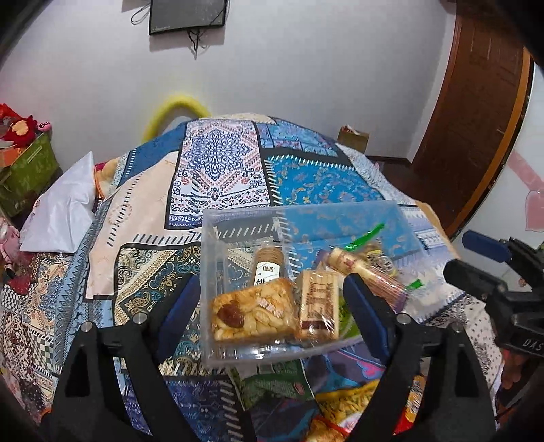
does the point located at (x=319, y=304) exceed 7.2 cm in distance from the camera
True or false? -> True
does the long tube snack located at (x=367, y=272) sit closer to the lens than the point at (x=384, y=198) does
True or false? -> True
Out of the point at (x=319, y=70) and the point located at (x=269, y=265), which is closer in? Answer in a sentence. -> Looking at the point at (x=319, y=70) and the point located at (x=269, y=265), what sits nearer the lens is the point located at (x=269, y=265).
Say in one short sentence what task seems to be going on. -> The gripper seems to be packing snacks into a box or taking them out.
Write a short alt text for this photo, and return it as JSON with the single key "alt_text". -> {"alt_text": "A clear plastic box of packaged snacks on a patchwork-patterned cloth, with black gripper jaws in the foreground."}
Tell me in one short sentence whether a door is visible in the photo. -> Yes, there is a brown door at the upper right.
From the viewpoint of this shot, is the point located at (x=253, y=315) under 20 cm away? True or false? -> True
